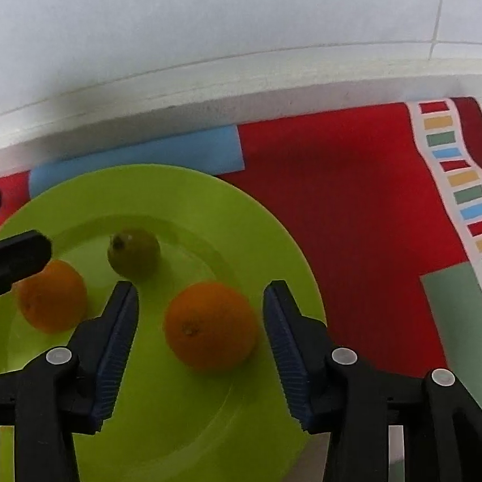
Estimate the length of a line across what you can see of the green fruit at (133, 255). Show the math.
Actual size ≈ 2.8 cm
Edge pixels: (107, 257), (160, 254)
Apparent size = √((160 − 107)² + (257 − 254)²) = 53 px
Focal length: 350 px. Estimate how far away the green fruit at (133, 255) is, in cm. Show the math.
Distance from the camera = focal length × actual size / apparent size = 350 × 2.8 / 53 = 18.5 cm
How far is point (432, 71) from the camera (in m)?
0.202
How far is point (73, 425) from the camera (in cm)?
6.2
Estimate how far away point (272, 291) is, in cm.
10.6
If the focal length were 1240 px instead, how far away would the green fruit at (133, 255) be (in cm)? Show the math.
Distance from the camera = focal length × actual size / apparent size = 1240 × 2.8 / 53 = 65.5 cm
